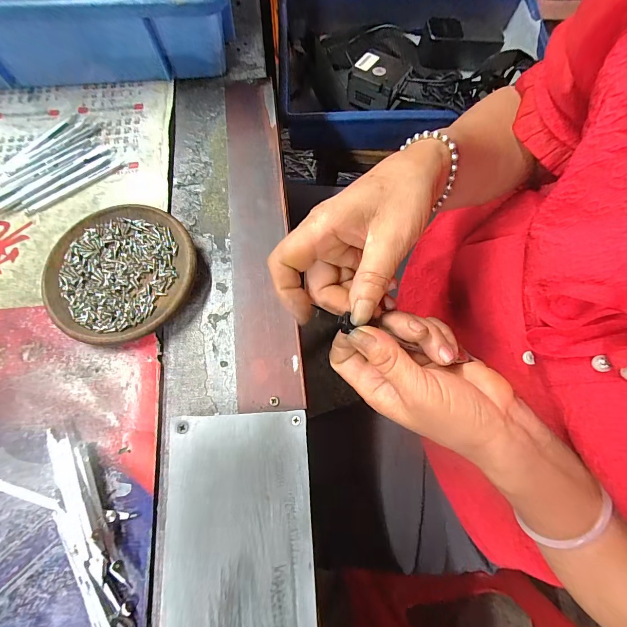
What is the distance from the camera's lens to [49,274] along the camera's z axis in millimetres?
261

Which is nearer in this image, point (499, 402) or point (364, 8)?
point (499, 402)

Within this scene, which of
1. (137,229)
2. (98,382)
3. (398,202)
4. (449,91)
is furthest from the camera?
(449,91)

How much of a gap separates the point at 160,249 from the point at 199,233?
36mm

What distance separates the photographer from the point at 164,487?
0.754ft

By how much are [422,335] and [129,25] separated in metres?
0.34

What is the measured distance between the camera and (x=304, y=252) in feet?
0.68

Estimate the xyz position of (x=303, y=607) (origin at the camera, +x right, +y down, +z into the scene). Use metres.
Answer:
(-0.006, 0.177, 0.201)

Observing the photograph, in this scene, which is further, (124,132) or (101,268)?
(124,132)

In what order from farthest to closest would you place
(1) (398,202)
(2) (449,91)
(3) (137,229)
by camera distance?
(2) (449,91) > (3) (137,229) > (1) (398,202)

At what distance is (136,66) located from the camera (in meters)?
0.32

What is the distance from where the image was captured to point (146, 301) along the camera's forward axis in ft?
0.86

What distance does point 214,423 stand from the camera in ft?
0.77

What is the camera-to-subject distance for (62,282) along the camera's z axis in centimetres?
26.2

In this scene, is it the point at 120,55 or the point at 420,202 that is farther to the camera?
the point at 120,55

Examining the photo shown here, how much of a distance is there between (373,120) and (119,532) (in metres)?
0.54

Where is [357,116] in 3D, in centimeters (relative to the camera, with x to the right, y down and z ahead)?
(6.1, -27.7, 47.0)

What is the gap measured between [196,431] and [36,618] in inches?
5.54

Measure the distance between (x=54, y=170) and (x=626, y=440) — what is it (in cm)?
46.7

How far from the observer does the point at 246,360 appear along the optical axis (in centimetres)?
25.5

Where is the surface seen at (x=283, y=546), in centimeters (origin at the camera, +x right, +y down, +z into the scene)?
(-1.9, 14.8, 21.2)

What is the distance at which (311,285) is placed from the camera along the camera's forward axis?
0.22 m

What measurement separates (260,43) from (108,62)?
0.15 meters
